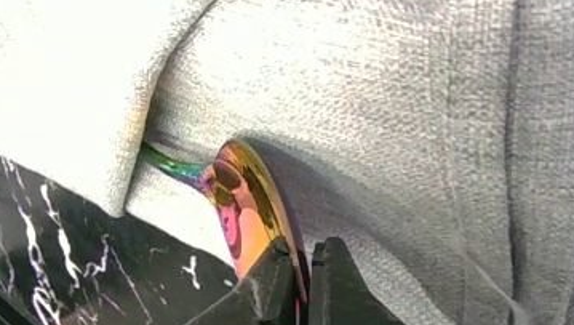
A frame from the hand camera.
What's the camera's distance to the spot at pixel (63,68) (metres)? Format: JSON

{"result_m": 0.207}

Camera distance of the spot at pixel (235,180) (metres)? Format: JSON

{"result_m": 0.156}

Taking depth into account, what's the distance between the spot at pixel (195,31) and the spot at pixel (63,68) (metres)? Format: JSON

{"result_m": 0.069}

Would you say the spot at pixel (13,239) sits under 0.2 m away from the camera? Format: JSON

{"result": false}

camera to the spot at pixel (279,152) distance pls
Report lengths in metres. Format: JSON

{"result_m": 0.156}

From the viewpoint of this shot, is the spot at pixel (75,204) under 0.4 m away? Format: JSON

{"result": true}

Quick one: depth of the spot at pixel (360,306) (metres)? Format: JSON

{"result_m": 0.100}

